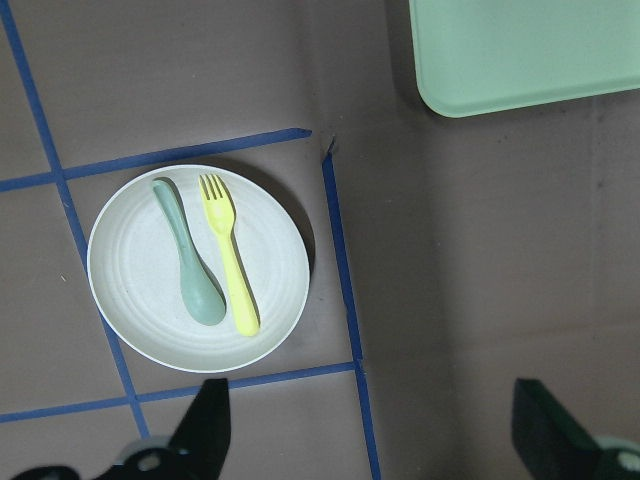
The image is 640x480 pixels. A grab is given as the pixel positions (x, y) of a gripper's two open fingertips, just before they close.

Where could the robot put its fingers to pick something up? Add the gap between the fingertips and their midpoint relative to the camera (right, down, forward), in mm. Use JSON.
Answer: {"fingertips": [[165, 257], [209, 247]], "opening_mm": 43, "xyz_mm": [-132, 12, 437]}

